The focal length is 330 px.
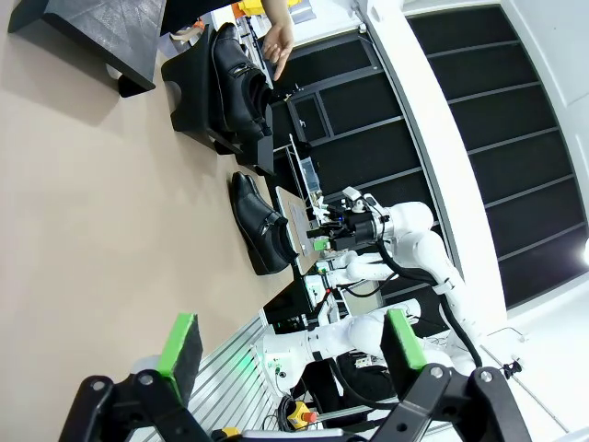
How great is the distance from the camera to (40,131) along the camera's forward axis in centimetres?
25.8

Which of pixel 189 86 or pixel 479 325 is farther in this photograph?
pixel 479 325

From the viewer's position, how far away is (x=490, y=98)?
165.67 inches

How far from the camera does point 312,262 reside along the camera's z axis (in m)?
2.546

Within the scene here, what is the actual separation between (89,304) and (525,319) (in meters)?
4.978

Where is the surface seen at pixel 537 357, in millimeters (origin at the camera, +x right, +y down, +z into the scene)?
(2757, 1487, 2843)

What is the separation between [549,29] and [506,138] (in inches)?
80.44

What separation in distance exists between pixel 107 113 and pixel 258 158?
0.601 metres

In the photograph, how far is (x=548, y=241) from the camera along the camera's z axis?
3.883 metres

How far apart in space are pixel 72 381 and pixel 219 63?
1.949 feet

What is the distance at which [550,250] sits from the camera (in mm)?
3866

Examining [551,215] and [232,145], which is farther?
[551,215]

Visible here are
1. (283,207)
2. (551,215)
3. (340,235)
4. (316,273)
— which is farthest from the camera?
(551,215)

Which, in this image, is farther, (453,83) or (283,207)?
(453,83)

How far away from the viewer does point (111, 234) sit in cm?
34.6

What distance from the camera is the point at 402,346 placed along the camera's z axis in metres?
0.131

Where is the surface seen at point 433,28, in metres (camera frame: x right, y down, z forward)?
(2.291, -3.240, 4.460)

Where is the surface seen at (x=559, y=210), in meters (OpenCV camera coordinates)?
(3.974, -0.235, 3.882)

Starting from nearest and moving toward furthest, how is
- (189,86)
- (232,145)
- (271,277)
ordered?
(189,86)
(232,145)
(271,277)

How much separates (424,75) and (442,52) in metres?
0.625

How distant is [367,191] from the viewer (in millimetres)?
4667

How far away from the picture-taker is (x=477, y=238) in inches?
158.31

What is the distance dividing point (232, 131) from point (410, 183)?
432.9cm
